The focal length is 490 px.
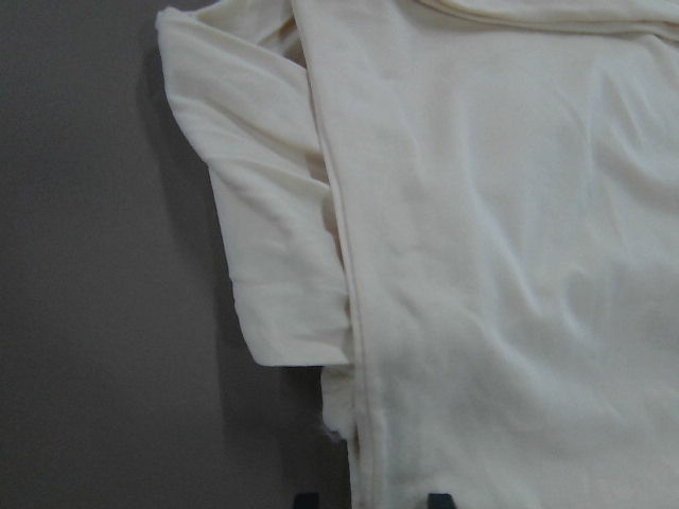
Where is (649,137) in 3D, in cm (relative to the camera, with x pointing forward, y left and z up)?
(21.3, -13.4, 5.2)

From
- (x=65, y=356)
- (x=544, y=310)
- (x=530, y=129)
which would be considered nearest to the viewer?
(x=65, y=356)

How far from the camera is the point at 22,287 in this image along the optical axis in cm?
16.9

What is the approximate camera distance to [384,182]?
0.596 ft

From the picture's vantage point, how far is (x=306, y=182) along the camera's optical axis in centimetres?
16.7

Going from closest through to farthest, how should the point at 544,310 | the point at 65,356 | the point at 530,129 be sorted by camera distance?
1. the point at 65,356
2. the point at 544,310
3. the point at 530,129

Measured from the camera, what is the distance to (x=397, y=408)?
159 mm

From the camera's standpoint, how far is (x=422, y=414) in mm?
163

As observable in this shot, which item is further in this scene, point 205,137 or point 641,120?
point 641,120

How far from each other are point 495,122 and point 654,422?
134mm

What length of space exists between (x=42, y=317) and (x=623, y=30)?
0.274 meters

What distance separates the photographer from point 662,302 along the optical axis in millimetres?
198

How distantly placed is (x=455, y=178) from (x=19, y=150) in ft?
0.538

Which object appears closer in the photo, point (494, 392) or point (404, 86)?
point (494, 392)

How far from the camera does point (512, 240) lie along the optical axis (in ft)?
0.638

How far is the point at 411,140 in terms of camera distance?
0.646 feet

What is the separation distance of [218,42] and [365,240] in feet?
0.292

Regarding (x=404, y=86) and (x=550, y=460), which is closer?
(x=550, y=460)

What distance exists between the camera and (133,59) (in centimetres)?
19.3

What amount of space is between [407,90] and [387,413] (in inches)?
5.11

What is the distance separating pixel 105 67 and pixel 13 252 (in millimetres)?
78

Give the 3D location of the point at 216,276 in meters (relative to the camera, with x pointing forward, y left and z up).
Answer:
(0.181, 0.045, -0.007)

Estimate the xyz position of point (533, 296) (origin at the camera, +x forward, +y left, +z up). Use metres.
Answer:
(0.188, -0.074, -0.015)
